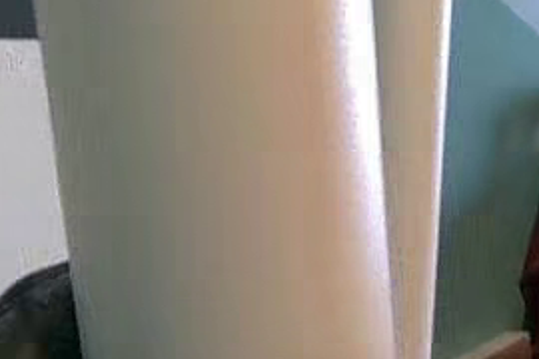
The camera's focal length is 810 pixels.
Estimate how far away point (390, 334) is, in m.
0.07
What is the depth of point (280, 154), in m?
0.07
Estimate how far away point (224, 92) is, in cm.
6.4
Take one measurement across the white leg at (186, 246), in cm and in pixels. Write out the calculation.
Physical size ≈ 2.8 cm
Opposite edges: (72, 254), (384, 233)
Apparent size = √((384 − 72)² + (254 − 233)²) = 313 px
